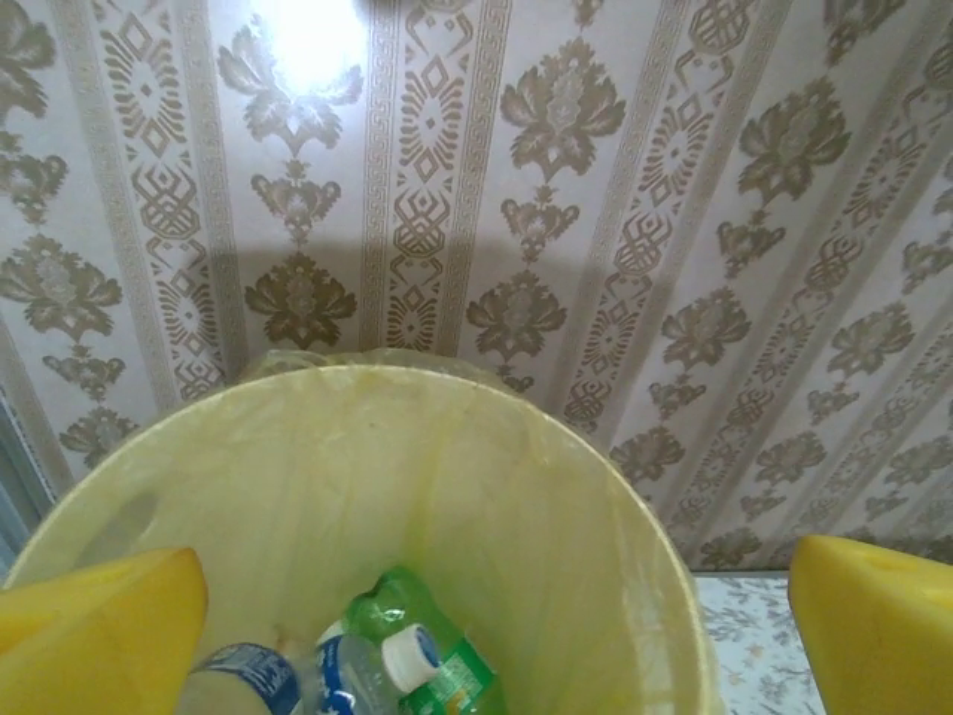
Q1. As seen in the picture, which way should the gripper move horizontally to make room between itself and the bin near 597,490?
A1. left

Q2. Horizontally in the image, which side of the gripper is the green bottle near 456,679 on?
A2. left

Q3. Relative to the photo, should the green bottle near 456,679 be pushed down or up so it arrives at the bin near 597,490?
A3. up

